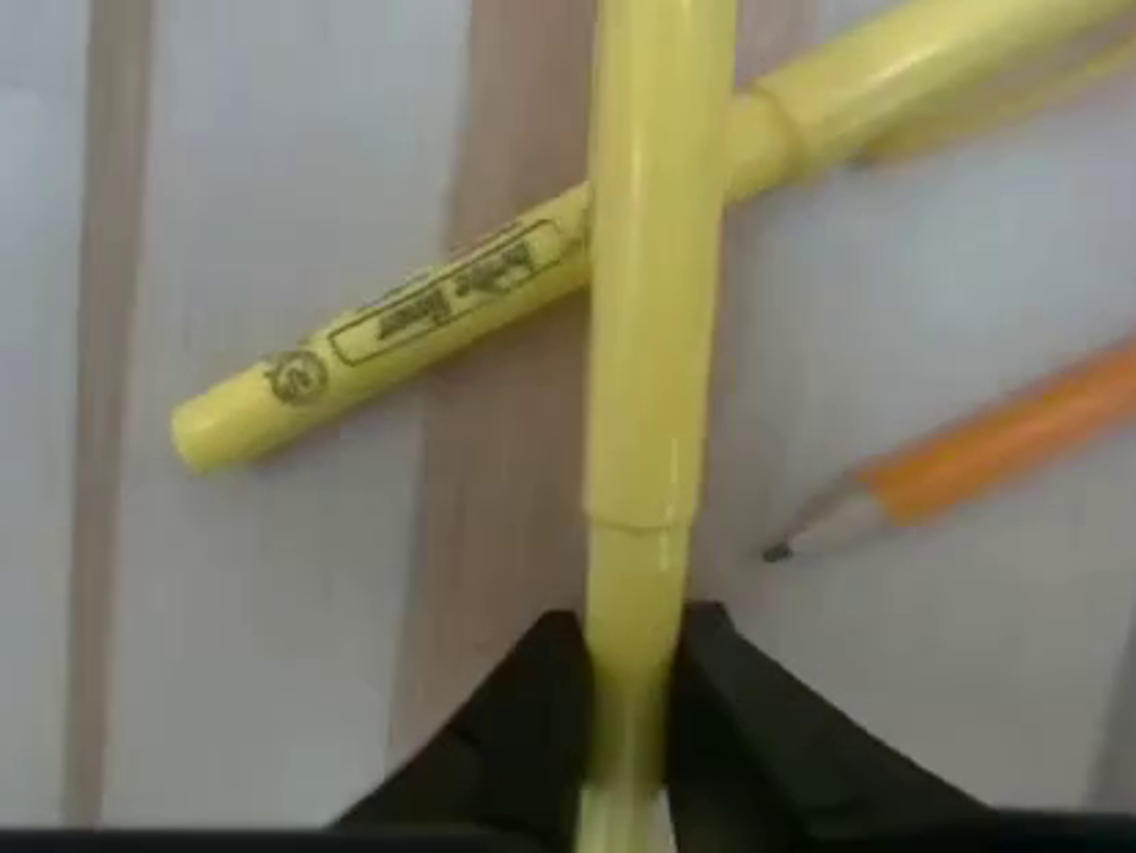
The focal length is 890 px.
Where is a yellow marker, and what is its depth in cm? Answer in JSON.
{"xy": [665, 42], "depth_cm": 7.2}
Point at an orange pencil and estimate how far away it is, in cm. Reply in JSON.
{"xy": [904, 489], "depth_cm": 9.7}
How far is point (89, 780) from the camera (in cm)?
11.2
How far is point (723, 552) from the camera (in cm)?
10.3
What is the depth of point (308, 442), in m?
0.10
